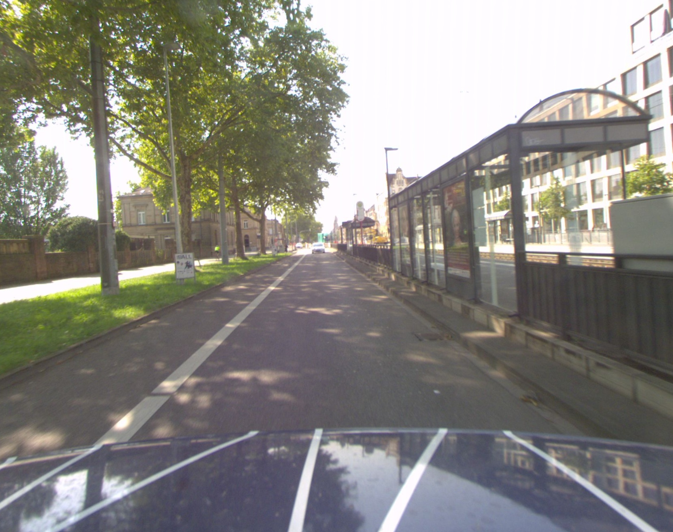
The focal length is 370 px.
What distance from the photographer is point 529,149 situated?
15.5 feet

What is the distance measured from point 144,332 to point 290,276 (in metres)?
10.4

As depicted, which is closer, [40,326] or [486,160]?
[486,160]

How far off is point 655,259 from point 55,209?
42407mm

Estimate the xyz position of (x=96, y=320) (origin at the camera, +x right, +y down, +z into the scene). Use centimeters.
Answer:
(-513, 116, 766)

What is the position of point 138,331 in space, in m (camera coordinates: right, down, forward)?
(-3.89, 1.28, 7.07)

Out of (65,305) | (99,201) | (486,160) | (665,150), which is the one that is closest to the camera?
(486,160)

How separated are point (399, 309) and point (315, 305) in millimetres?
2117

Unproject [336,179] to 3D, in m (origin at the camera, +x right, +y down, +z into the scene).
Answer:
(-0.03, -4.94, 20.79)

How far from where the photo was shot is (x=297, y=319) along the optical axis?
7.92 metres

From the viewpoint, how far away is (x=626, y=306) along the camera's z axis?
10.3 ft

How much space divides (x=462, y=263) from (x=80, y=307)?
976 centimetres

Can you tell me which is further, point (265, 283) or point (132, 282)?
point (132, 282)

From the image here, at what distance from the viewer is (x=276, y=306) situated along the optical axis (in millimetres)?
9532

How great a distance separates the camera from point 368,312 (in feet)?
27.7

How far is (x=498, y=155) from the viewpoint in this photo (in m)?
5.05

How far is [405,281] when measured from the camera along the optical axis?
11.2 metres

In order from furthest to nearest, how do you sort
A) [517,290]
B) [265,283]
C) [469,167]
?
1. [265,283]
2. [469,167]
3. [517,290]

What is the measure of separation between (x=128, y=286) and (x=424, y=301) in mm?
11663

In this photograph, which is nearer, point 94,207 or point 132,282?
point 94,207

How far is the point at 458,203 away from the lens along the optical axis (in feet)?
22.0

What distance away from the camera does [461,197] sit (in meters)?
6.45

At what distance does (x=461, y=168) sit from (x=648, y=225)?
144 inches
